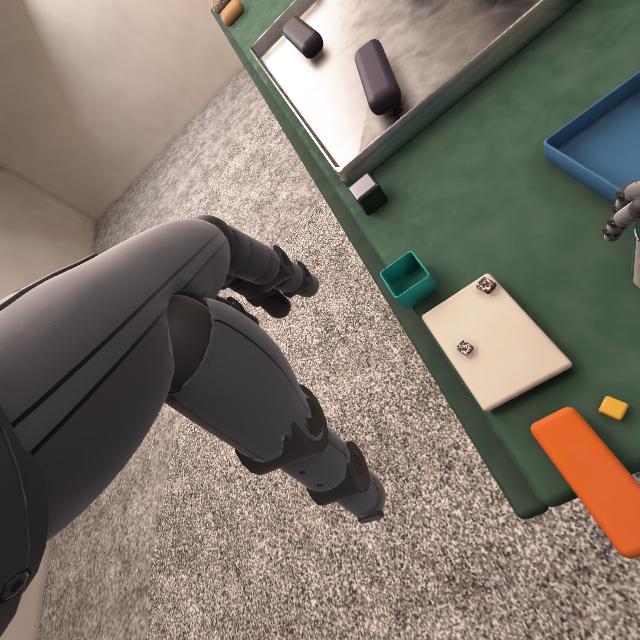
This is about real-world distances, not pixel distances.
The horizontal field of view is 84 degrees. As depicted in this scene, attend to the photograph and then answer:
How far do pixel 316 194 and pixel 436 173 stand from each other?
168.9 cm

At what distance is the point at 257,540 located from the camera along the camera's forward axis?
1.490m

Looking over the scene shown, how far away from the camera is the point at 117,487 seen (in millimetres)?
2151

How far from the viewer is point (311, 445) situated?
0.341ft

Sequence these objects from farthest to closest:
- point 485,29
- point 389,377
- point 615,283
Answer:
point 389,377 → point 485,29 → point 615,283

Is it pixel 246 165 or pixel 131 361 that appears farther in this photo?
pixel 246 165

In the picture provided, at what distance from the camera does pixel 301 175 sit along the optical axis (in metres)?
2.395

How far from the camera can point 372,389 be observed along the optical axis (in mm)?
1474

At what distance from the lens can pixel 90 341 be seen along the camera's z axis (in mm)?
61

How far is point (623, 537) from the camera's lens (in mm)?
310

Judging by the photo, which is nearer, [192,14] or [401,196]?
[401,196]

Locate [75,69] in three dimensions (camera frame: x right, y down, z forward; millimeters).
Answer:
(-2388, -2447, 3433)

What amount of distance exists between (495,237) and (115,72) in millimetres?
4488

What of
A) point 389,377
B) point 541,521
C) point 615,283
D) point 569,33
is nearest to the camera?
point 615,283

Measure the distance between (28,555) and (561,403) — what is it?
0.473 m

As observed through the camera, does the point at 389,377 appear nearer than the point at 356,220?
No

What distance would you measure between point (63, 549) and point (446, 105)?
3029mm

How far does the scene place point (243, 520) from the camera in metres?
1.567

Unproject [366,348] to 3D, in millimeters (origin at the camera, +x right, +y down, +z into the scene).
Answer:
(208, 127, 1569)

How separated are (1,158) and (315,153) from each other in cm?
466.4

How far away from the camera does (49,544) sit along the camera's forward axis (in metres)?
2.292

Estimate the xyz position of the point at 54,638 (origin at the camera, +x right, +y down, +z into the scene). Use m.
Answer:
(-1.458, 1.750, 1.931)

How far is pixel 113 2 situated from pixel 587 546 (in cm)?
488.3
